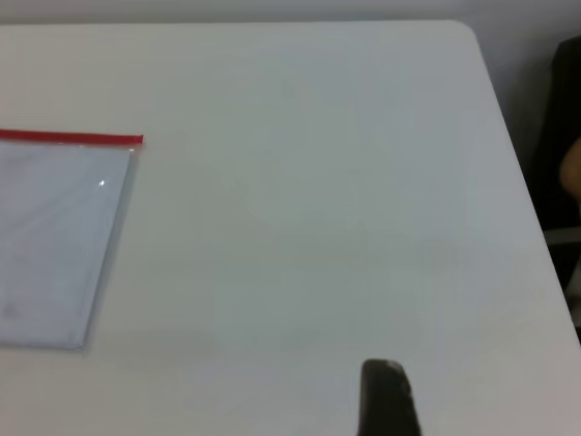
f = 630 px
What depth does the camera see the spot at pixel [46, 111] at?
It's about 66.1 cm away.
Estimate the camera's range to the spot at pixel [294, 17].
Roughly 80.5 cm.
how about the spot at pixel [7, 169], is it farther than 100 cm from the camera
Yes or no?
no
